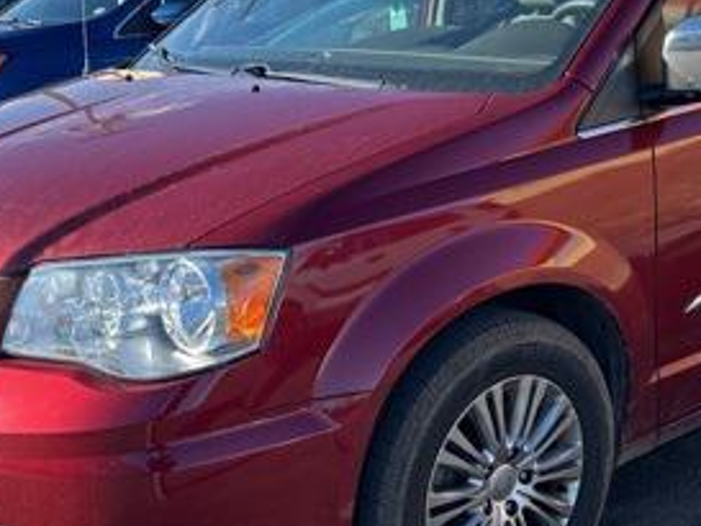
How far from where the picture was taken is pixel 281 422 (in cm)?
247

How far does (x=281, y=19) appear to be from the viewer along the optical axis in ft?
12.9

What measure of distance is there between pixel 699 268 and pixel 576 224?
20.3 inches

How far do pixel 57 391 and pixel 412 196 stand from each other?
2.67 ft

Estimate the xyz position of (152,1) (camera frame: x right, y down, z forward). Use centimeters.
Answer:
(-120, -161, 803)

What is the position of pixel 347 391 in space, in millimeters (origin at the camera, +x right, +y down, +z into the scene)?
(-3, 260, 2530)

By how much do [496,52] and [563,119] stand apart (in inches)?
14.8

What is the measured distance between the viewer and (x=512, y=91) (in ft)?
9.85

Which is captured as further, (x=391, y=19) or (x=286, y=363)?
(x=391, y=19)

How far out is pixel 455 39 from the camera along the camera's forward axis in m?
3.40

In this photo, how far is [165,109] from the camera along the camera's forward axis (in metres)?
3.26

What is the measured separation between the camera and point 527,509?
2.97m

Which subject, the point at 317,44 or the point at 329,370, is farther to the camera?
the point at 317,44

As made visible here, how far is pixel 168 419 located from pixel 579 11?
1.54 metres

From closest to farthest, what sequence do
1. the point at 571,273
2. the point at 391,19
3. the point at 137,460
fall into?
the point at 137,460, the point at 571,273, the point at 391,19

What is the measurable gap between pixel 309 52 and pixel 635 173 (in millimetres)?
1062

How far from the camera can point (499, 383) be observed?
281 cm

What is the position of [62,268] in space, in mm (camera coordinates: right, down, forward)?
(-554, 13, 2545)

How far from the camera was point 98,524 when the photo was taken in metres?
2.42

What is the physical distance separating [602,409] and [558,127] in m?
0.71

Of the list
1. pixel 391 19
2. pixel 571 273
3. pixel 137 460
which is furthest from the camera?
pixel 391 19

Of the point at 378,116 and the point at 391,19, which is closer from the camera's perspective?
the point at 378,116

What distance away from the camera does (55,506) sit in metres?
2.44
